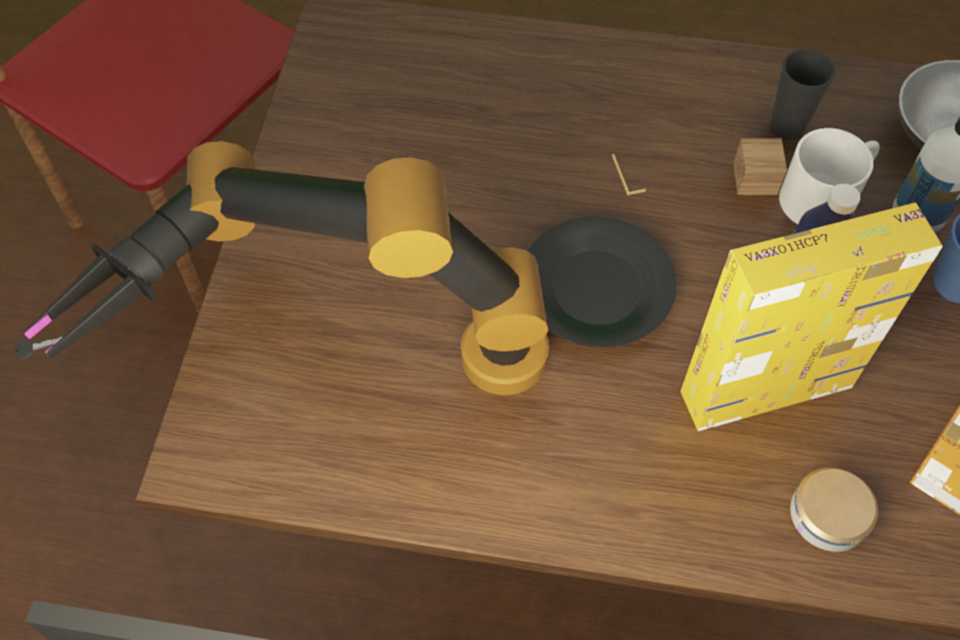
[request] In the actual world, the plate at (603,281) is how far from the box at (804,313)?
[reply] 0.33 m
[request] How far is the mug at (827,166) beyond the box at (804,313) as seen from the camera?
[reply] 0.35 m
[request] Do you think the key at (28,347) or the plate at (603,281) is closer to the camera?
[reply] the key
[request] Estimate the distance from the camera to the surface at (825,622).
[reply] 1.98 m
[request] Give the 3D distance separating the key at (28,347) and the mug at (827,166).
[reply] 0.98 m
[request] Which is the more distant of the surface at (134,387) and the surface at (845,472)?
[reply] the surface at (134,387)
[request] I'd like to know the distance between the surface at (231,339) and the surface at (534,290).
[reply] 0.38 m
